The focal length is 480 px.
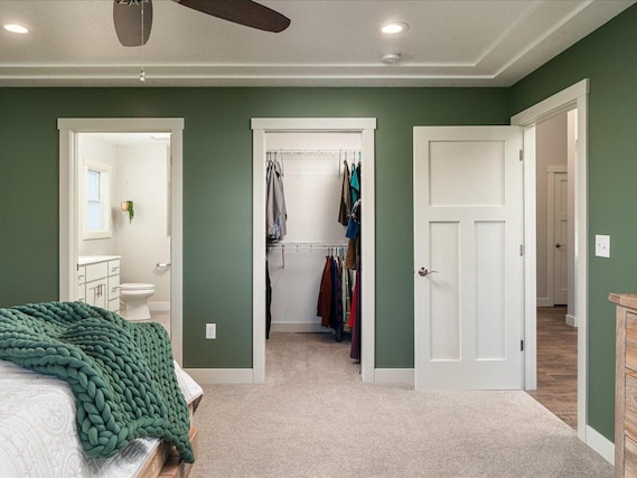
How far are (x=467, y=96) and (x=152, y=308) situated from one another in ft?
16.8

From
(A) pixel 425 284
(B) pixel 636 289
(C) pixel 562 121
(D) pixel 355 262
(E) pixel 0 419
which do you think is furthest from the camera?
(C) pixel 562 121

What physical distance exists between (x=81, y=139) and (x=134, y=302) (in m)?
2.12

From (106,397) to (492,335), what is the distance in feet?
10.0

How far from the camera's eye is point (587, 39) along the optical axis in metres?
2.74

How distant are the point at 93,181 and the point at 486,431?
5.56 meters

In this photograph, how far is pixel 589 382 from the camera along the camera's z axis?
2.72 metres

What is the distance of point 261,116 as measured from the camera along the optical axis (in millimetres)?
3740

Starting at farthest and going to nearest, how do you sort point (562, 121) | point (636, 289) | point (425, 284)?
1. point (562, 121)
2. point (425, 284)
3. point (636, 289)

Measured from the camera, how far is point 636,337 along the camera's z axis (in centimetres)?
181

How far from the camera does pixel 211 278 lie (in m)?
3.73

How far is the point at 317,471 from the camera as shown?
2.35 metres

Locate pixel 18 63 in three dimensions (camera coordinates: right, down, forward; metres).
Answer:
(-2.10, -1.23, 3.29)

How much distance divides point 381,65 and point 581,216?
1632 millimetres

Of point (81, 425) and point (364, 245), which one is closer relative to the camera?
point (81, 425)

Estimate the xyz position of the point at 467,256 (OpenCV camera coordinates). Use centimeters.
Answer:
(111, 13, 358)

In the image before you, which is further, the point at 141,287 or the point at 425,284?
the point at 141,287

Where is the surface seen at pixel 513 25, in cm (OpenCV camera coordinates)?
(110, -121, 273)

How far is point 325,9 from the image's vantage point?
2.54 meters

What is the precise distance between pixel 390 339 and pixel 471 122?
1828mm

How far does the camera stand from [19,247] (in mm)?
3691

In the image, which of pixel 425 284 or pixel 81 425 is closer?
pixel 81 425

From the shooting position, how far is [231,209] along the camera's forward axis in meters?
3.73
